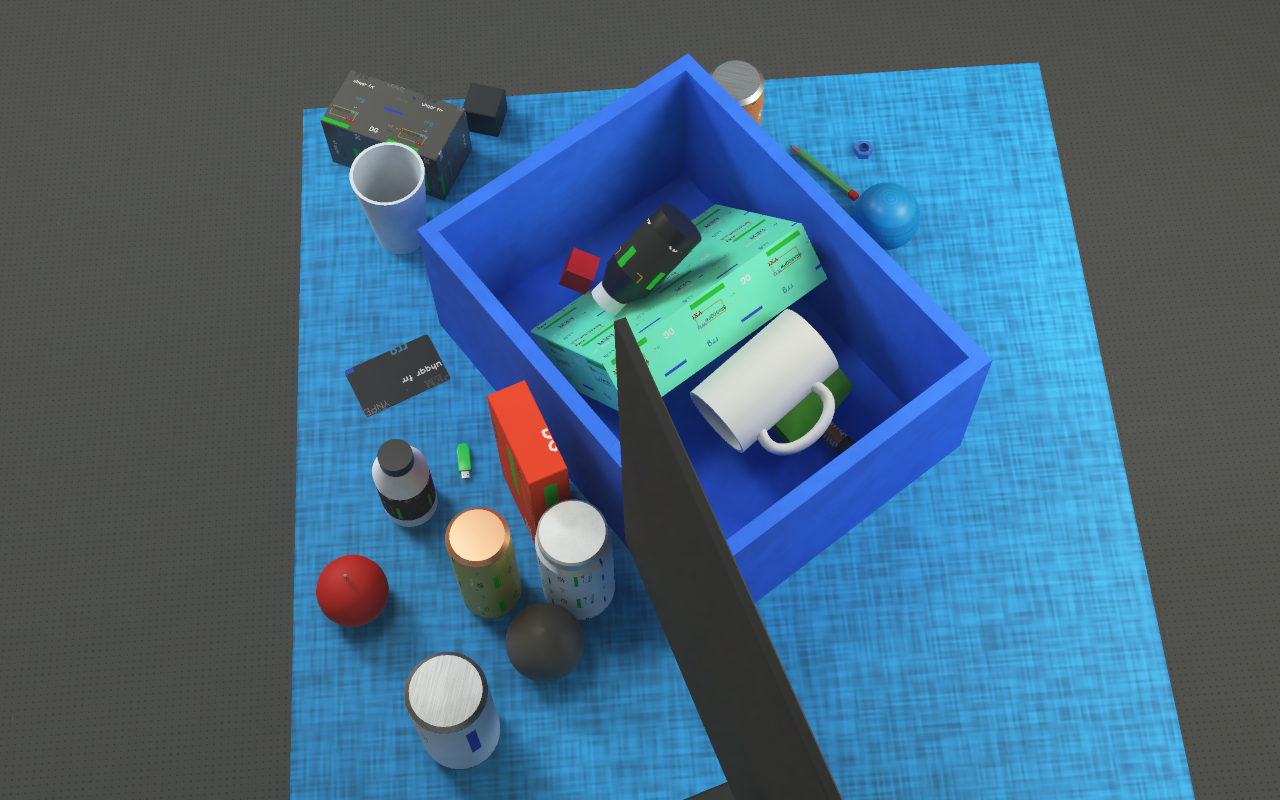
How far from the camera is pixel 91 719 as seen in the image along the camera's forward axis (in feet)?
7.222

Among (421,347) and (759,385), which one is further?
(421,347)

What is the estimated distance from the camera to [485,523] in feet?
4.576

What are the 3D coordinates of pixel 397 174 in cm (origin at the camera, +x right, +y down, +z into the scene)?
(-23.1, -21.4, 163.1)

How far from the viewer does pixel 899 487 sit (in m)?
1.534

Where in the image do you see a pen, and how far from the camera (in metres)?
(826, 173), 1.689 metres

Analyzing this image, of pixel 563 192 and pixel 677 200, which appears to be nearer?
pixel 563 192

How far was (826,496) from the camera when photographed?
139.2 cm

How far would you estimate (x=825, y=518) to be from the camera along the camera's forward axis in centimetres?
144.4

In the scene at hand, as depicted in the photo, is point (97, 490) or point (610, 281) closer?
point (610, 281)

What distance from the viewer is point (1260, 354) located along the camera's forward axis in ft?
7.919

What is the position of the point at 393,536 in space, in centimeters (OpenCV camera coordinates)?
(-22.1, 12.2, 153.4)

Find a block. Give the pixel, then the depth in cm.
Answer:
[579,271], 156.4 cm

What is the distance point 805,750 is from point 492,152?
2.997ft

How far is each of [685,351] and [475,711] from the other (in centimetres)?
35.6

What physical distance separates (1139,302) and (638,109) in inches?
45.81

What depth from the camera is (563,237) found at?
5.353 ft

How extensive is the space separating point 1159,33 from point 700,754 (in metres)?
1.674

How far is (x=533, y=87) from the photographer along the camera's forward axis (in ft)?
8.626
